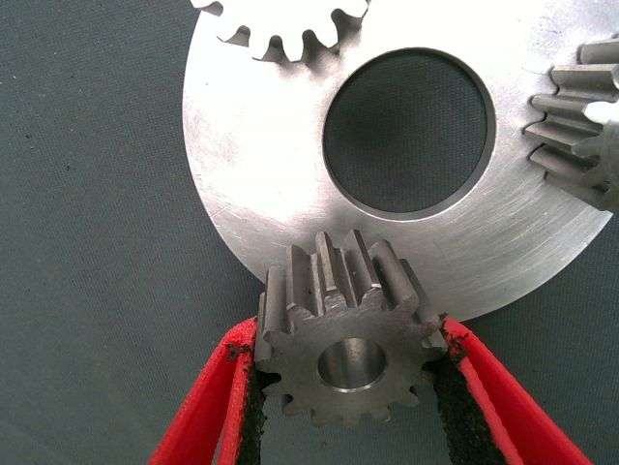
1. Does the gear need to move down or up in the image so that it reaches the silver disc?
Up
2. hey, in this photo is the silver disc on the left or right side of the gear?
Right
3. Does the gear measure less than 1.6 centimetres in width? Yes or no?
No
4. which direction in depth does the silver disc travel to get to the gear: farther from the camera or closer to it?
Closer
